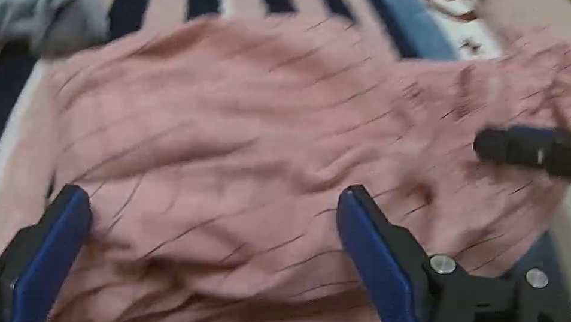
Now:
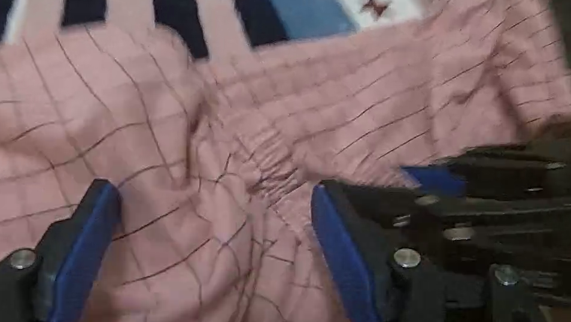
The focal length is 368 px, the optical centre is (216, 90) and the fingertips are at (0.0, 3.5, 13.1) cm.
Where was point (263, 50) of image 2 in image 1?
[408, 61]
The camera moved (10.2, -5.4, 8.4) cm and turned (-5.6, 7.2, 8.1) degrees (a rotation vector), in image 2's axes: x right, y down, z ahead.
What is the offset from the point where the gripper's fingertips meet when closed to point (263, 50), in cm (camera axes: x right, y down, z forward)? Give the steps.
In image 1: (408, 61)
Lens distortion: too large to triangulate
Depth by eye ≈ 24.2 cm
Right of the camera = (x - centre x) × depth / focal length = (263 - 216) × 24.2 / 368 = 3.1 cm
Down from the camera = (y - centre y) × depth / focal length = (50 - 90) × 24.2 / 368 = -2.6 cm
From the fingertips = (right, down, depth) - fingertips = (3.1, -2.6, 24.2) - (0.0, 3.5, 13.1) = (3.1, -6.1, 11.1) cm
If I closed now, would that point be between the fingertips? no
